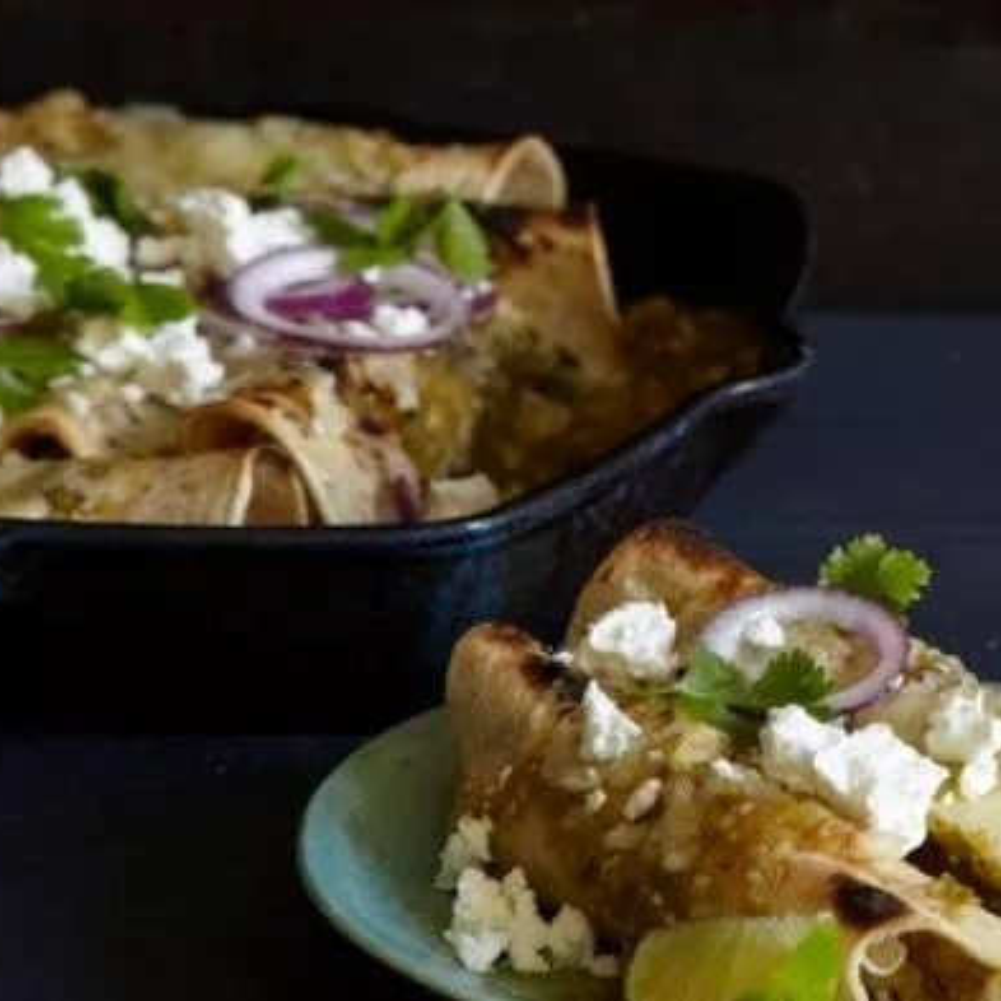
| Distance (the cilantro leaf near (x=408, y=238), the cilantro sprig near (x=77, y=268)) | 7.8 cm. |
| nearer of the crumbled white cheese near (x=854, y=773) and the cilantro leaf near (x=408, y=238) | The crumbled white cheese. |
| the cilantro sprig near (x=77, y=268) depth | 85.1 cm. |
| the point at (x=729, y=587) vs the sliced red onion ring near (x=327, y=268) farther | The sliced red onion ring near (x=327, y=268). |
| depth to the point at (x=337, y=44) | 107.1 cm. |
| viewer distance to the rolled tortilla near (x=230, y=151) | 93.3 cm. |
